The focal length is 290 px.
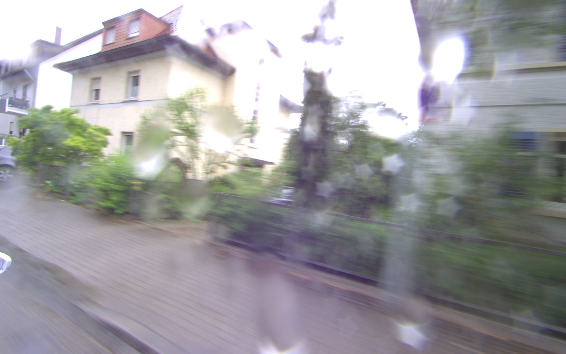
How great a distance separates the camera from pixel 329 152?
5.72 metres

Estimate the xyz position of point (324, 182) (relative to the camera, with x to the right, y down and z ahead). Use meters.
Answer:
(0.77, -0.05, 5.59)

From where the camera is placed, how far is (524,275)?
3281 millimetres

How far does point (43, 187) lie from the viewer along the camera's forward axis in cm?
966

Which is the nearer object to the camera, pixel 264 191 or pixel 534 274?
pixel 534 274

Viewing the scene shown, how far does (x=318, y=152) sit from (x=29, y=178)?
10380 millimetres

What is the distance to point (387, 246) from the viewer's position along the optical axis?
4008 millimetres

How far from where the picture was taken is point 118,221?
7.05 metres

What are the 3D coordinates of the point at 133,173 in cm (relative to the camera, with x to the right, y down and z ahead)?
(-392, -30, 759)

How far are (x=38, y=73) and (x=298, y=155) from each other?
25.0 meters

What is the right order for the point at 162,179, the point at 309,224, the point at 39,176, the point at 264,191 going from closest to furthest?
the point at 309,224 < the point at 264,191 < the point at 162,179 < the point at 39,176

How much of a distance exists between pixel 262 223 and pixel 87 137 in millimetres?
9136

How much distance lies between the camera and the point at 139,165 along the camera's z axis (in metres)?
7.63

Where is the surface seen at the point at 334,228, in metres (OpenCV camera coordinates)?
(0.78, 0.65, 4.50)

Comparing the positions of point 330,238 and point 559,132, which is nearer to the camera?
point 330,238

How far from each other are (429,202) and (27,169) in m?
12.8

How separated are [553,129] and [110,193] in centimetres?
994

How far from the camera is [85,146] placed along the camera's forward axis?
10491mm

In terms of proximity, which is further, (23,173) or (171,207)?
(23,173)

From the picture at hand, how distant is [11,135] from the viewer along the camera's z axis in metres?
24.4

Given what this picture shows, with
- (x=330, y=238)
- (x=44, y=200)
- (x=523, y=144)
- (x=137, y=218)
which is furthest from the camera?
(x=44, y=200)

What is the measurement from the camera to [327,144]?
5.69 m

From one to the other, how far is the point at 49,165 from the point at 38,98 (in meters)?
16.0
